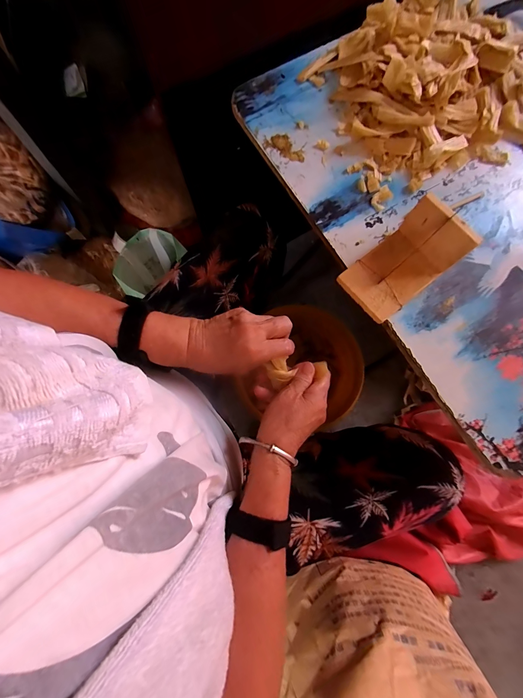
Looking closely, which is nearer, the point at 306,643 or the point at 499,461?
the point at 499,461

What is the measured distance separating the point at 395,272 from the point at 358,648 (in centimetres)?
55.1

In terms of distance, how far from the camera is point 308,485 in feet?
1.325

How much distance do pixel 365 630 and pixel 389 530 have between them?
226mm

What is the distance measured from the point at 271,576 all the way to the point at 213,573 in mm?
83

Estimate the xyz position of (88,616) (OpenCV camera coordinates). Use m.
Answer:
(-0.085, 0.132, 0.148)

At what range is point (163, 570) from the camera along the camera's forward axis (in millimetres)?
191

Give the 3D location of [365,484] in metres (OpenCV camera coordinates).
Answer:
(0.138, 0.179, 0.396)

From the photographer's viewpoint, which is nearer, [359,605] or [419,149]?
[419,149]

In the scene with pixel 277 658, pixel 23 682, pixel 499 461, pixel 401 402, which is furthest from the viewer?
pixel 401 402

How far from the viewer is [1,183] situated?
0.589 meters

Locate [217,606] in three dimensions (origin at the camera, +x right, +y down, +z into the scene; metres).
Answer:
(-0.030, 0.172, 0.201)

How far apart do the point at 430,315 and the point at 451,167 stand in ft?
0.675

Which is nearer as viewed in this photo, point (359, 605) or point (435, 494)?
point (435, 494)

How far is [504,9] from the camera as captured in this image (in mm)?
440

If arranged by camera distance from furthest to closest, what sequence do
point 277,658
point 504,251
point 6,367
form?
point 504,251
point 277,658
point 6,367

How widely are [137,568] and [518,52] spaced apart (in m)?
0.685

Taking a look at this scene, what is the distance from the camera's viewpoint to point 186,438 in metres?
0.285

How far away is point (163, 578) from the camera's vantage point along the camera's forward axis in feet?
0.613

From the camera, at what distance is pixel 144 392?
228 millimetres

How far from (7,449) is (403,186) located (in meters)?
0.461

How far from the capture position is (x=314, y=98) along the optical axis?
0.416 metres

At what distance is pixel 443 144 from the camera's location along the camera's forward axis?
1.211 ft
